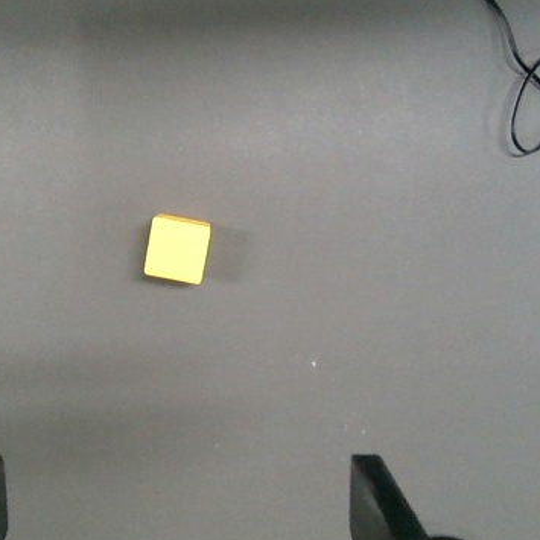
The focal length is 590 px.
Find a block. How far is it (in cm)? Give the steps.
Pixel: (178, 239)
Endpoints: (172, 280), (183, 217)
Size in pixels = √((183 − 172)² + (280 − 217)²) = 64 px
True size ≈ 5.5 cm
Depth = focal length × true size / size in pixels = 590 × 5.5 / 64 = 50.7 cm
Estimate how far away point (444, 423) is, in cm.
57.7
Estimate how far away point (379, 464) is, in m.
0.141
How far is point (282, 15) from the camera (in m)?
0.524
